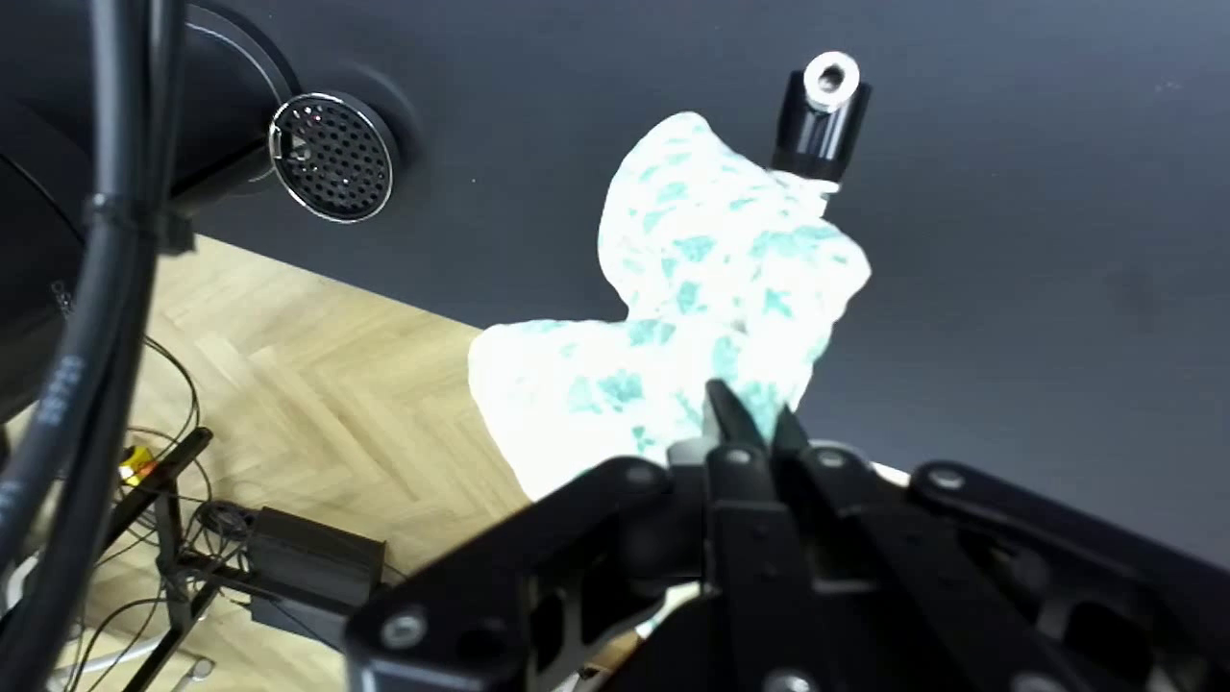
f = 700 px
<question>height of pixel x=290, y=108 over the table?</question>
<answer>3 centimetres</answer>
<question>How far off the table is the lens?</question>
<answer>48 centimetres</answer>
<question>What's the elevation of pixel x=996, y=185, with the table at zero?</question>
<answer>0 centimetres</answer>
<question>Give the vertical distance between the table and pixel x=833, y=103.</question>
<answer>19 centimetres</answer>
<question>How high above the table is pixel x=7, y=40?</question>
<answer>2 centimetres</answer>
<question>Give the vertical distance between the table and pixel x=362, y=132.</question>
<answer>3 centimetres</answer>
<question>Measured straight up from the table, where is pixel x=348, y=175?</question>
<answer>3 centimetres</answer>
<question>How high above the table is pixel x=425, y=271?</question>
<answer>0 centimetres</answer>
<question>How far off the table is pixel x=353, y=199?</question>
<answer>3 centimetres</answer>
